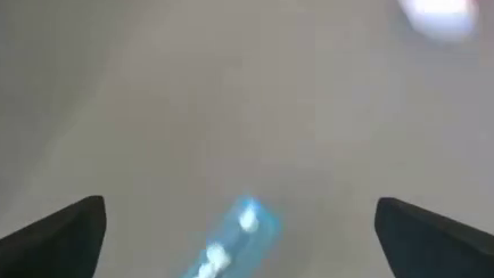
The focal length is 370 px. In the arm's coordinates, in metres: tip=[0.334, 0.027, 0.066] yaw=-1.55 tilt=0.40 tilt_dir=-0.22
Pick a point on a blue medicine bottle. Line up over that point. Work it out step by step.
Blue medicine bottle: at (217, 268)
Where the gripper would land: (218, 195)
Gap right in the image ≈ -0.002 m
Gap up in the image ≈ -0.030 m
Image right, in the arm's axes = (cos(yaw), sin(yaw)) = (cos(-1.55), sin(-1.55)) = (0.021, -1.000)
Image up, in the arm's axes = (-sin(yaw), cos(yaw)) = (1.000, 0.021)
Move = gap right × image right + gap up × image up = -0.002 × (0.021, -1.000) + (-0.030) × (1.000, 0.021) = (-0.030, 0.001) m
Goal = tip + move = (0.334, 0.027) + (-0.030, 0.001) = (0.304, 0.028) m
Length of the move = √((-0.030)² + 0.001²) = 0.030 m
Lined up before moving (within 0.02 m)? 0.030 ≥ 0.02, so no
